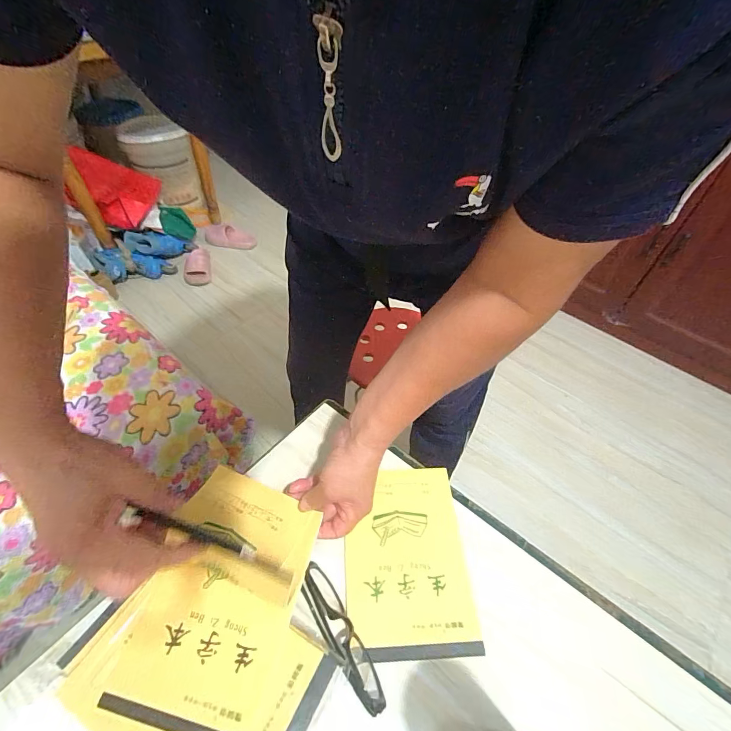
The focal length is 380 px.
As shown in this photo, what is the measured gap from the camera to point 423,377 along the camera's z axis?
12.41 inches

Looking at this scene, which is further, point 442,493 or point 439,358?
point 442,493

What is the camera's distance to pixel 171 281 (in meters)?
1.592

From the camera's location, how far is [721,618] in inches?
34.28

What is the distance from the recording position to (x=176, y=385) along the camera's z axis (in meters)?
0.768

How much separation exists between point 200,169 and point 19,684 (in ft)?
6.407

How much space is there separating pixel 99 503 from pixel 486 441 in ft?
3.677

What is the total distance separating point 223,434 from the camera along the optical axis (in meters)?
0.815

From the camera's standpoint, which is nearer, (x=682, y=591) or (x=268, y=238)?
(x=682, y=591)

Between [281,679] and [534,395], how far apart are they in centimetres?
125.7

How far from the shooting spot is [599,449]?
119.9 cm

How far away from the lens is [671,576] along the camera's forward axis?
916 millimetres

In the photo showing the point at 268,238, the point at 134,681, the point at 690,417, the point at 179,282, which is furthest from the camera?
the point at 268,238

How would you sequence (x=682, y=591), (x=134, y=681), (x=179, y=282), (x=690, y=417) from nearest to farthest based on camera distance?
1. (x=134, y=681)
2. (x=682, y=591)
3. (x=690, y=417)
4. (x=179, y=282)

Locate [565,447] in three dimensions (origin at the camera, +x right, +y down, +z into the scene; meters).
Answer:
(0.649, 0.267, 1.223)

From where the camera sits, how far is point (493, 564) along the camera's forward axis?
0.531 meters

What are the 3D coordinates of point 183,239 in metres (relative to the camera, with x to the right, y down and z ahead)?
(-0.831, -0.575, 1.719)

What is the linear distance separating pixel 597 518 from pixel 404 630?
92.2cm

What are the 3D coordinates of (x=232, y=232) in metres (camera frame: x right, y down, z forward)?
(-0.650, -0.650, 1.842)

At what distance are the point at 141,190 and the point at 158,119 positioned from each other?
358 mm

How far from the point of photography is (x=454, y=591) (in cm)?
38.7

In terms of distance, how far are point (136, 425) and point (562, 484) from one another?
1.134 m

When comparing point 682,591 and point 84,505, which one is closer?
point 84,505
